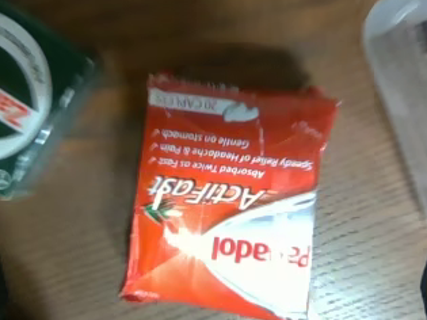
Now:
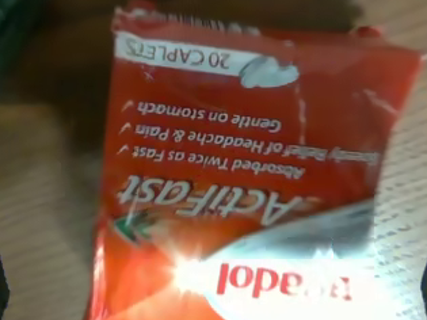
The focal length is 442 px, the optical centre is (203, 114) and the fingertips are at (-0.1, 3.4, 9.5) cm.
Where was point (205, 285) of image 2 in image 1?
[204, 253]
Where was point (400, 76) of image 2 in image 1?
[324, 114]
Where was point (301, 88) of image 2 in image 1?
[260, 121]
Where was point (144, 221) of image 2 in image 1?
[164, 207]
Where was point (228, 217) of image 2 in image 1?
[217, 204]
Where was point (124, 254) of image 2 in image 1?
[151, 230]
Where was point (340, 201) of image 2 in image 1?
[289, 193]
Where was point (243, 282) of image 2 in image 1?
[228, 251]
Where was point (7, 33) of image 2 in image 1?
[83, 91]
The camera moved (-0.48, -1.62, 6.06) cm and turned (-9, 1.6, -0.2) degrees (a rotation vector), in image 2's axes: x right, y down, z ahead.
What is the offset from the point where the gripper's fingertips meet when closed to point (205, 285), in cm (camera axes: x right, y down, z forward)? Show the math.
In image 1: (204, 253)
Lens distortion: small
Corrected for the turn = (204, 253) rotated by (9, -1.6, 0.2) degrees = (191, 180)
Parallax in y = 180 - 285 = -105 px
Pixels from centre = 180 - 114 = 66 px
Depth = (focal length * move down - pixels from centre * move ahead) / parallax = (442 * (-1.62) - 66 * 6.06) / (-105) = (-716.04 - 399.96) / (-105) = -1116 / (-105) = 10.6 cm
Right of the camera = (x - centre x) * depth / focal length = (205 - 203) * 10.6 / 442 = 0.0 cm
Down from the camera = (y - centre y) * depth / focal length = (285 - 114) * 10.6 / 442 = 4.1 cm
From the fingertips = (right, down, depth) - fingertips = (0.0, 4.1, 10.6) - (-0.1, 3.4, 9.5) = (0.1, 0.7, 1.1) cm
Between the fingers? maybe
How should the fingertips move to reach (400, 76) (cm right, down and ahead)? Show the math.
In image 1: (324, 114)
Lens distortion: small
Corrected for the turn = (324, 114) rotated by (9, -1.6, 0.2) degrees = (312, 45)
Parallax in x = 312 - 400 = -88 px
Pixels from centre = 312 - 203 = 109 px
Depth = (focal length * move right - pixels from centre * move ahead) / parallax = (442 * (-0.48) - 109 * 6.06) / (-88) = (-212.16 - 660.54) / (-88) = -872.7 / (-88) = 9.9 cm
Right of the camera = (x - centre x) * depth / focal length = (400 - 203) * 9.9 / 442 = 4.4 cm
Down from the camera = (y - centre y) * depth / focal length = (76 - 114) * 9.9 / 442 = -0.9 cm
From the fingertips = (right, down, depth) - fingertips = (4.4, -0.9, 9.9) - (-0.1, 3.4, 9.5) = (4.5, -4.3, 0.4) cm
Between the fingers? no
